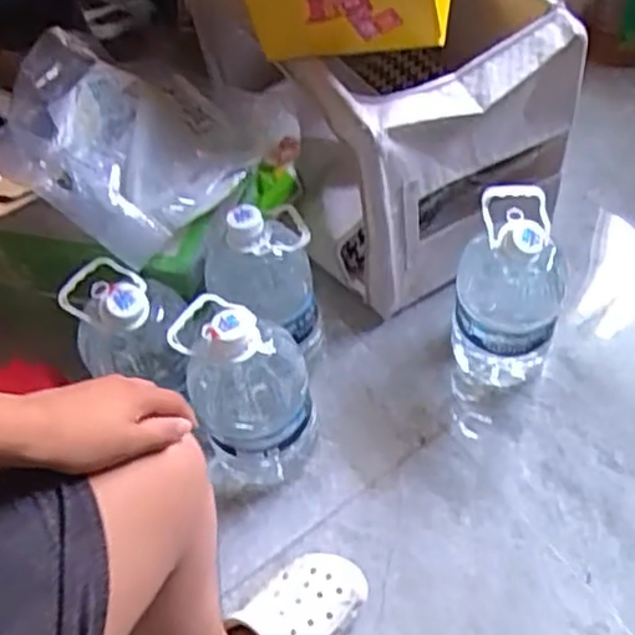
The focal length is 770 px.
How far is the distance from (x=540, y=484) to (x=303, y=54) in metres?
0.71

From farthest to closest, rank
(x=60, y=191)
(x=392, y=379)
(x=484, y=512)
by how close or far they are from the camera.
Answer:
(x=392, y=379) → (x=484, y=512) → (x=60, y=191)

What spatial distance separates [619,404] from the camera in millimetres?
1182

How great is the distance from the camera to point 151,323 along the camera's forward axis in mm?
1021

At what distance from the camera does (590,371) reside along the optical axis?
1.24m

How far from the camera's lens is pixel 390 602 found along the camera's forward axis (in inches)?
41.45

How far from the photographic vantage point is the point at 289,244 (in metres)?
1.06

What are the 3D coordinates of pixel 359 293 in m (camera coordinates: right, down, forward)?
(0.075, -0.043, 1.305)

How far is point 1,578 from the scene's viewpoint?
53.7 cm

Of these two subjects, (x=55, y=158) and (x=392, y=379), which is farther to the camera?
(x=392, y=379)

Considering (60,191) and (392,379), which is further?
(392,379)

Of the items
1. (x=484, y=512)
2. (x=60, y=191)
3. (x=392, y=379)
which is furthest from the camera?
(x=392, y=379)

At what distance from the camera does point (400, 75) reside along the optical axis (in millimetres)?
1384

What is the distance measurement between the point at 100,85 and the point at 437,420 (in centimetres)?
69.0

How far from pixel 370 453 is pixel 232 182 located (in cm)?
45.7

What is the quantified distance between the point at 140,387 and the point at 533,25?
0.77m

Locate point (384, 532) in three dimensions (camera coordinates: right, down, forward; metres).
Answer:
(0.099, 0.303, 1.102)

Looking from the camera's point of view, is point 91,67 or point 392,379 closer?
point 91,67

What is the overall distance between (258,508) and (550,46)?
2.594 ft

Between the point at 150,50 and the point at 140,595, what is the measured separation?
110.7 cm

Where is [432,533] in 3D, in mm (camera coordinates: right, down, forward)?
(167, 304, 1093)

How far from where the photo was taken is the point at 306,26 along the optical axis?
1038mm

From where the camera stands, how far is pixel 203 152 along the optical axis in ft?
3.60
